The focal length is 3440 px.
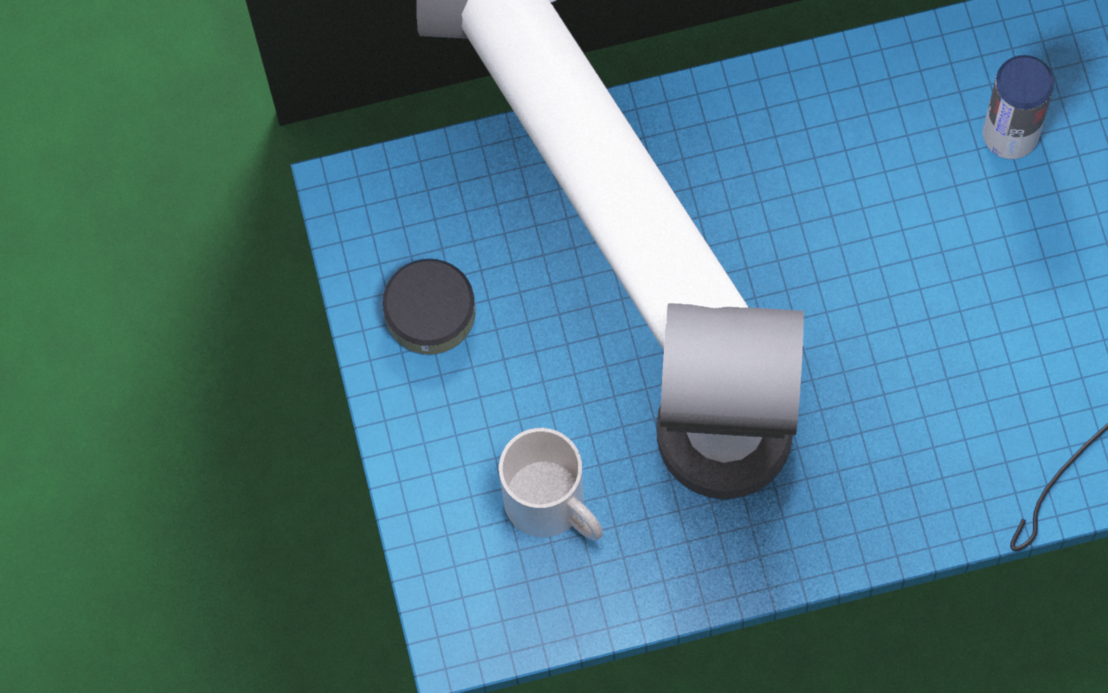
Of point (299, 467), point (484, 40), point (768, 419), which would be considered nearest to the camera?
point (768, 419)

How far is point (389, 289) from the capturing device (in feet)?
10.429

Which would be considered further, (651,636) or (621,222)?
(651,636)

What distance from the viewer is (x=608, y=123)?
271.1 centimetres

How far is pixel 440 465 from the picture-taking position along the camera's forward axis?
3162mm

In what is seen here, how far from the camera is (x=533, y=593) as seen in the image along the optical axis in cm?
312.2

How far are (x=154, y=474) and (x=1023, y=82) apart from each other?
49.71 inches

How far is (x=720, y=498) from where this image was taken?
314.0 centimetres

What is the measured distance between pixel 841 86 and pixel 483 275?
0.388 m

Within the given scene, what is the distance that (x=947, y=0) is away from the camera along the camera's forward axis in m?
4.093

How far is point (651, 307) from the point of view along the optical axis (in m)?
2.627

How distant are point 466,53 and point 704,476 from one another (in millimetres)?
1022

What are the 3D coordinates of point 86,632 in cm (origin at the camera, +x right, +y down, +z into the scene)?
(-52.8, 32.3, 388.1)

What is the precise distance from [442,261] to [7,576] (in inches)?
37.21

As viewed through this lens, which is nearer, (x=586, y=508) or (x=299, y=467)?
(x=586, y=508)

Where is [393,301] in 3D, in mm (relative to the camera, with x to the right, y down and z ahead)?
(-148, -41, 3175)

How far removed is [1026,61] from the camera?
123.07 inches
